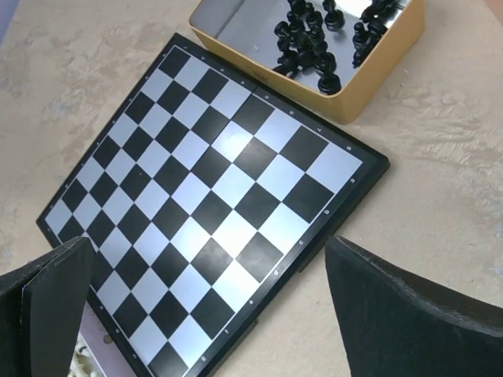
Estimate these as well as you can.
What is the distance that the fingertips are from the chessboard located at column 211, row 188? Answer: 22.4 cm
